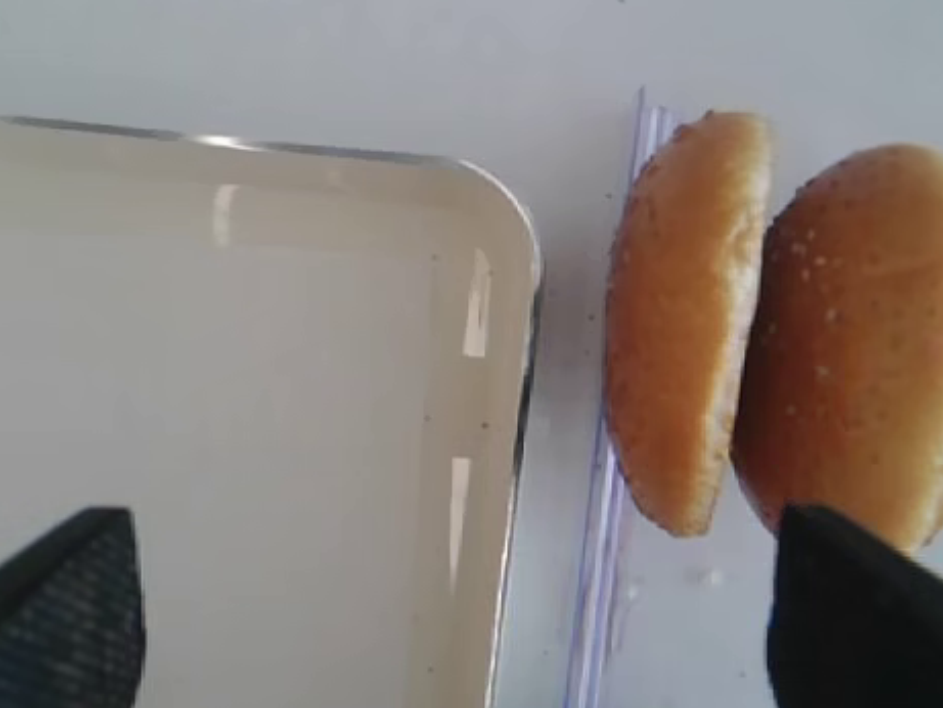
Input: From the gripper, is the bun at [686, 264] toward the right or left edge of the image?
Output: right
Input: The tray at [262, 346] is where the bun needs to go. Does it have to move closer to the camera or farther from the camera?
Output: farther
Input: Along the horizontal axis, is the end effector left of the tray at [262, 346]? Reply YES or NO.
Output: NO
